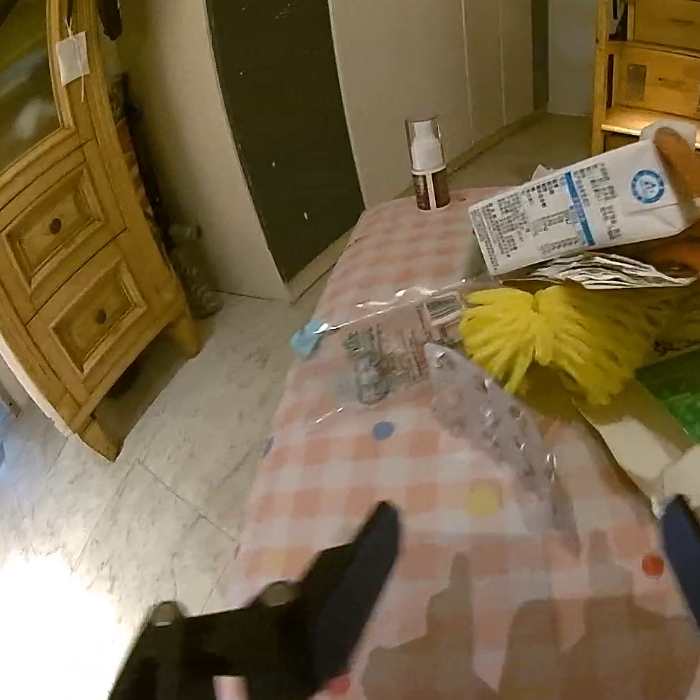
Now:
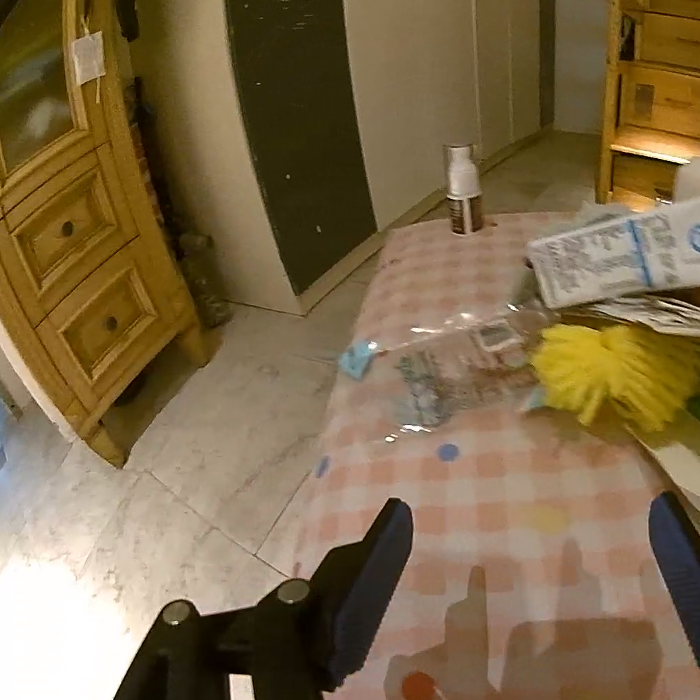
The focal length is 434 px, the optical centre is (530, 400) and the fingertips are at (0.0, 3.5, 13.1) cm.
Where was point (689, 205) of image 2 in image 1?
[630, 150]
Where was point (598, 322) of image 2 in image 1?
[532, 285]
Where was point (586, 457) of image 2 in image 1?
[525, 434]
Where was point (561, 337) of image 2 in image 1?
[486, 300]
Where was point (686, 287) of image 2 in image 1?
[630, 242]
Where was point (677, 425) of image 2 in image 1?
[624, 398]
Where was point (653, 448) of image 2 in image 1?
[598, 424]
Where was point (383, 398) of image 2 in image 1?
[327, 375]
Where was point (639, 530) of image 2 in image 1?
[586, 517]
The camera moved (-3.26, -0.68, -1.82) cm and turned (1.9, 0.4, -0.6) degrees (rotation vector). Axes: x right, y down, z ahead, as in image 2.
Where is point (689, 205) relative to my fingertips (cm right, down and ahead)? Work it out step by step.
Match in image 1: (630, 150)
Lens distortion: too large to triangulate
Estimated depth ≈ 17.5 cm
Right of the camera ≈ 7.3 cm
Down from the camera ≈ -8.9 cm
Offset = (right, down, depth) - fingertips = (7.3, -8.9, 17.5) - (0.0, 3.5, 13.1) = (7.3, -12.4, 4.4) cm
Between the fingers? no
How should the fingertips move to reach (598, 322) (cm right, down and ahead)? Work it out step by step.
Match in image 1: (532, 285)
Lens distortion: small
Without the rotation = (532, 285) rotated by (-1.9, -0.4, 0.6) degrees = (530, 300)
Disparity in x = 530 - 598 = -68 px
Pixels from centre = 530 - 530 = 0 px
Depth = (focal length × move right - pixels from centre × move ahead) / disparity = (434 × (-3.26) - 0 × (-1.82)) / (-68) = (-1414.84 - 0) / (-68) = -1414.84 / (-68) = 20.8 cm
Right of the camera = (x - centre x) × depth / focal length = (598 - 530) × 20.8 / 434 = 3.3 cm
Down from the camera = (y - centre y) × depth / focal length = (322 - 400) × 20.8 / 434 = -3.7 cm
Offset = (right, down, depth) - fingertips = (3.3, -3.7, 20.8) - (0.0, 3.5, 13.1) = (3.3, -7.2, 7.7) cm
Between the fingers? no
